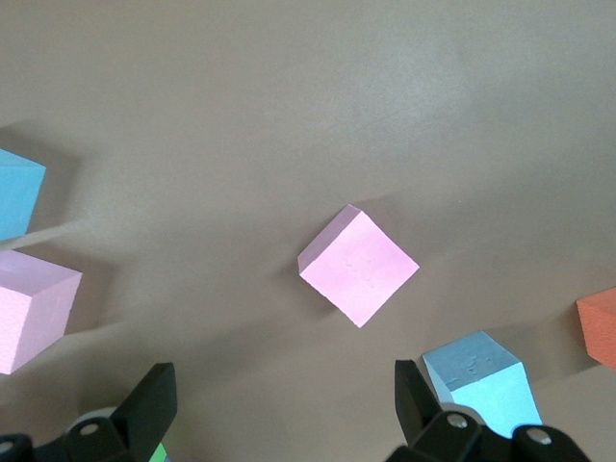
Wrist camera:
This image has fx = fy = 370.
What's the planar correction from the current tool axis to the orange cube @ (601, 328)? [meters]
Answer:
Right by 0.267 m, then down by 0.043 m
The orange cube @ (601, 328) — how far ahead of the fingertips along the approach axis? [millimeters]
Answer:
153 mm
